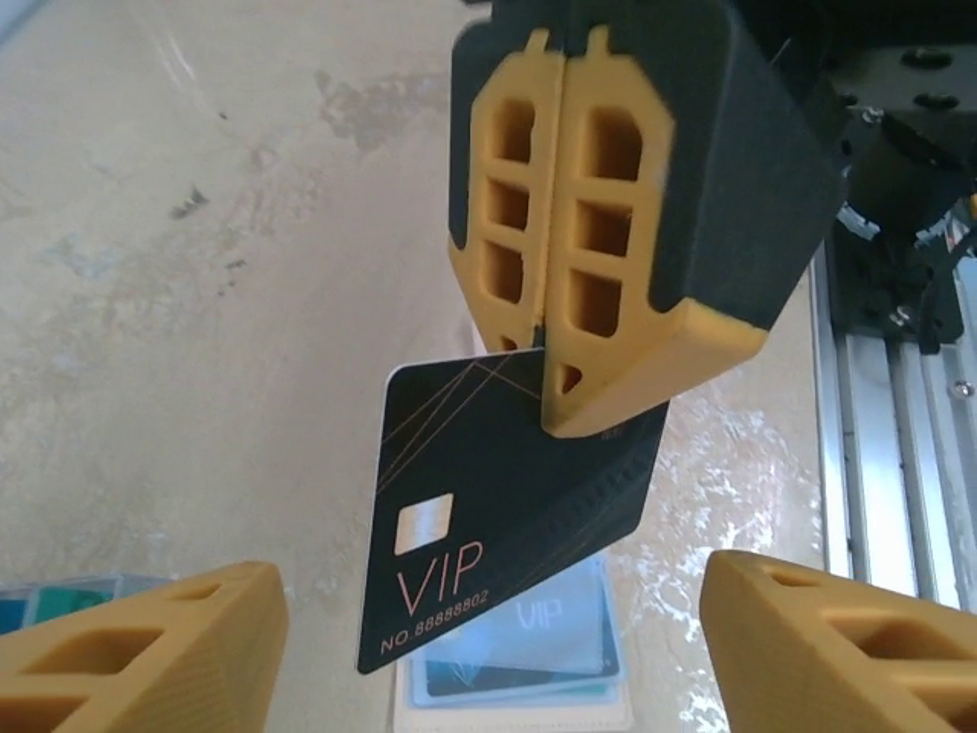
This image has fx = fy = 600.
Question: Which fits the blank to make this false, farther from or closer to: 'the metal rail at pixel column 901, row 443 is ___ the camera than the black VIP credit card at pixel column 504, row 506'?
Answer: closer to

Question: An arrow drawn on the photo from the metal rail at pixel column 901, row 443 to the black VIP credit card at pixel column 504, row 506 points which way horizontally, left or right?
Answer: left

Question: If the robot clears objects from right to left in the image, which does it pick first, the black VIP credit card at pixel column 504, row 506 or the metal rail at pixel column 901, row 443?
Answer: the metal rail

